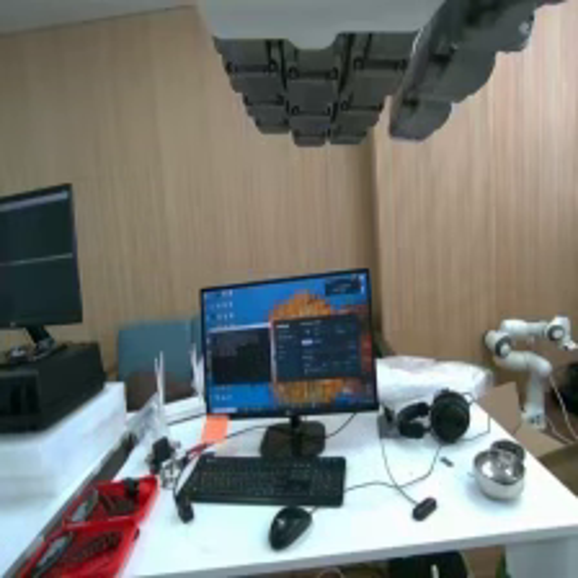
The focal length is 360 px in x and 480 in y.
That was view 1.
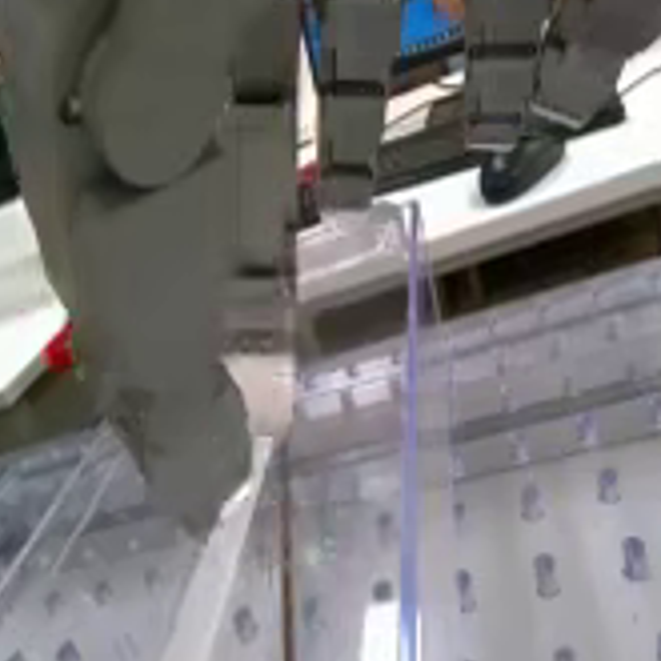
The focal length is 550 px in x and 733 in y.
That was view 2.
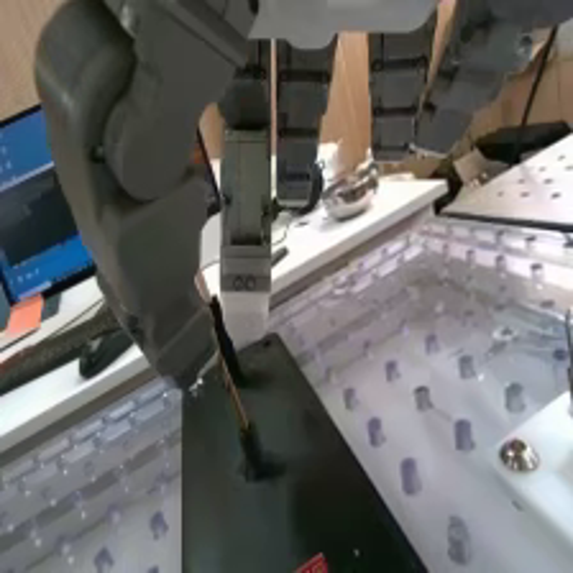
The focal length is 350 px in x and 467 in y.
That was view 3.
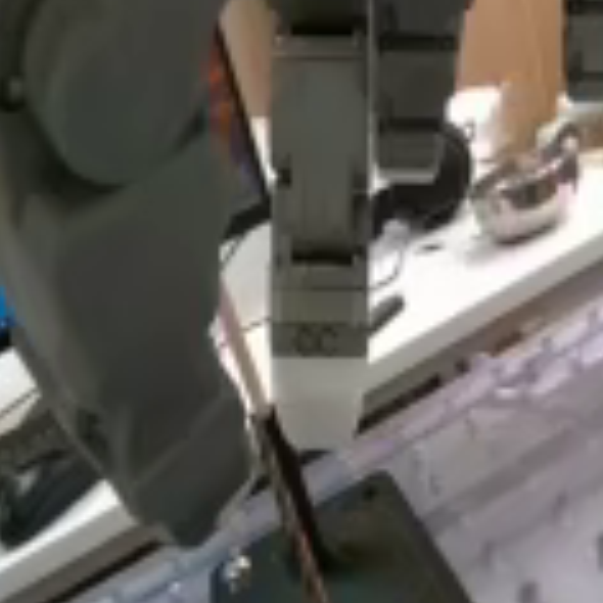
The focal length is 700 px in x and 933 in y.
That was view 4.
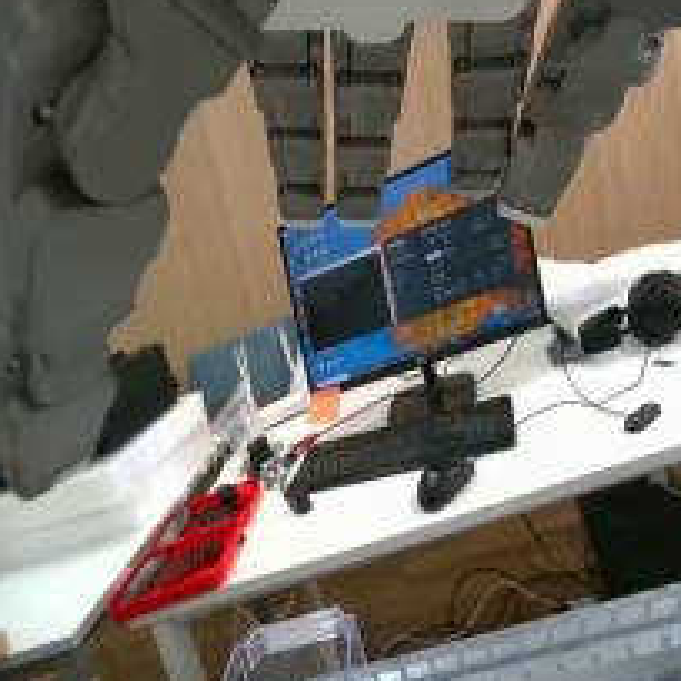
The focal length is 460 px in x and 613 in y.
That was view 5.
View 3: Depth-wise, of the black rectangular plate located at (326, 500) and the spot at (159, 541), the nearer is the black rectangular plate located at (326, 500).
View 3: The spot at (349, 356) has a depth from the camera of 20.5 cm.
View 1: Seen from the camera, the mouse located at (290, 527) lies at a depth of 76.8 cm.
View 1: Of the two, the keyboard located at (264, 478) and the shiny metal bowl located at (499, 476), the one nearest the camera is the shiny metal bowl.
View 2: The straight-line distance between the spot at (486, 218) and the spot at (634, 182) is 13.9 cm.
